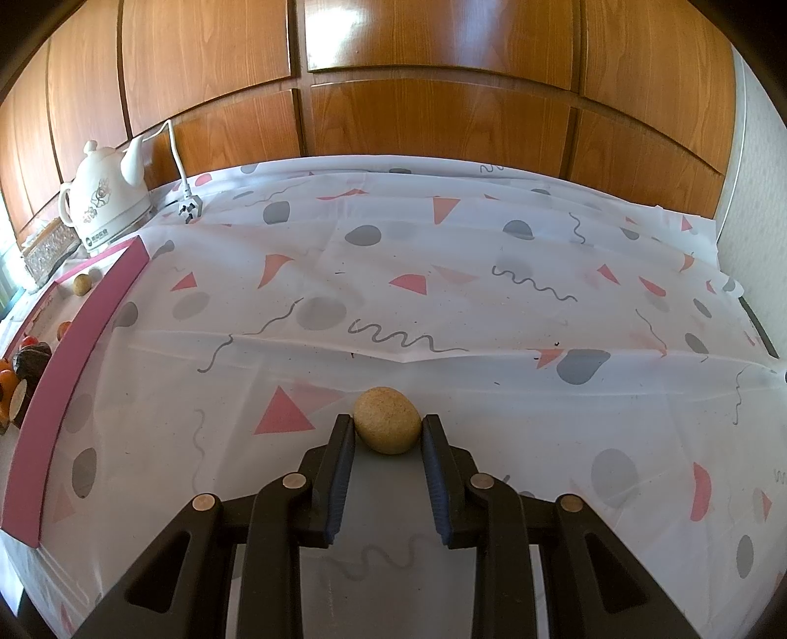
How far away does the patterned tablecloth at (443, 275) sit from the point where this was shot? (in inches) 8.1 inches.
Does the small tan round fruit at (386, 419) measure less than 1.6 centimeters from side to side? No.
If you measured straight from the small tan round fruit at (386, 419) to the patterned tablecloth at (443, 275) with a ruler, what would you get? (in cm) 12.7 centimeters.
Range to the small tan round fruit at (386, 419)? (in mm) 111 millimeters.
